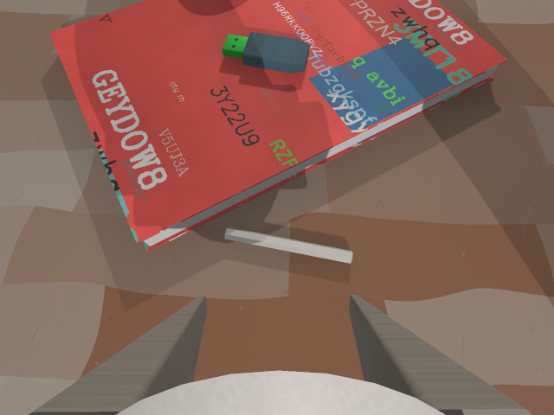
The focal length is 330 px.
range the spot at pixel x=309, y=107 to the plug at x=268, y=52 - 3.7 cm
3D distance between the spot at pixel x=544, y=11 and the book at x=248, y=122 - 21.7 cm
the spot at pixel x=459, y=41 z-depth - 18.6 cm
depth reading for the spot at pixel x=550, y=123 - 17.9 cm
